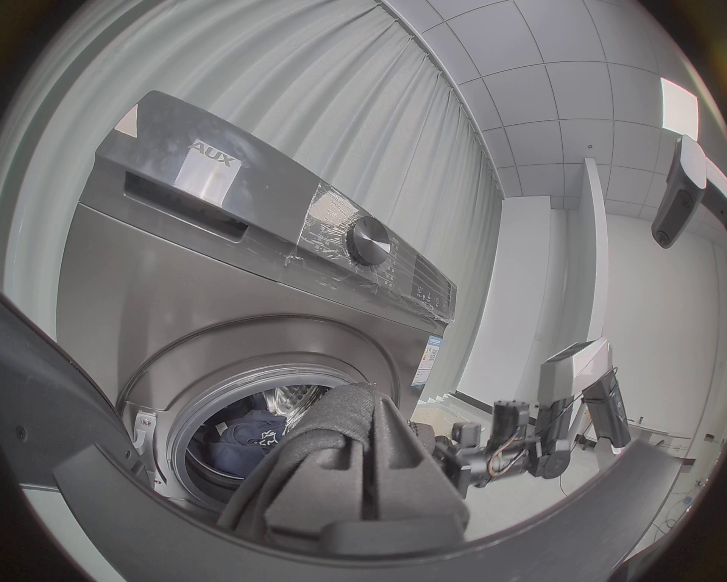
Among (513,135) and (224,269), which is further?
(513,135)

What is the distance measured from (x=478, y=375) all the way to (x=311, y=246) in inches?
102.34

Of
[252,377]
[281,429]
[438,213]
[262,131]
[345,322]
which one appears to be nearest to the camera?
[252,377]

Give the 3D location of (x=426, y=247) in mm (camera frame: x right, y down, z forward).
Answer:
(429, -289, 1285)

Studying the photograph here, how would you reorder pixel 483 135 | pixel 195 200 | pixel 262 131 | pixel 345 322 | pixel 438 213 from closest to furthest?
pixel 195 200
pixel 345 322
pixel 262 131
pixel 438 213
pixel 483 135

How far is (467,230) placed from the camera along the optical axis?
1.682 metres

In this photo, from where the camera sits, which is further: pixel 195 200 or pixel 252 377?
pixel 252 377

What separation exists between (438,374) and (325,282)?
189.7 cm

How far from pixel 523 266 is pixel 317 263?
111.83 inches

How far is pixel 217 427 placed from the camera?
0.389 m

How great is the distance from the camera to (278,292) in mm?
187

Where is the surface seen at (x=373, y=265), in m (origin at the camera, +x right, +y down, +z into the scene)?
(0.011, -0.030, 0.233)

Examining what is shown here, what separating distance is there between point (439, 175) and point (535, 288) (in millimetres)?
1886

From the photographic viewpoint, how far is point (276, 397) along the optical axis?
49.5cm

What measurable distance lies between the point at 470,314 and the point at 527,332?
80.2 centimetres

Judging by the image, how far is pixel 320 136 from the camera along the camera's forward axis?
0.736 m

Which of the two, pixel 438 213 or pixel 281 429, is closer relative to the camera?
pixel 281 429

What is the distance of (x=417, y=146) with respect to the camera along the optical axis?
3.642ft

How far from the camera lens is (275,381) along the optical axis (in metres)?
0.200

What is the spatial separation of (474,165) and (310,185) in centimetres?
228.6

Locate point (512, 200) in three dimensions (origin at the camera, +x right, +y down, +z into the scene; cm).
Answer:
(225.7, -136.1, 236.5)

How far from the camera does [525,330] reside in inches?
74.50

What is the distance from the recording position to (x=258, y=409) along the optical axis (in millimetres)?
448
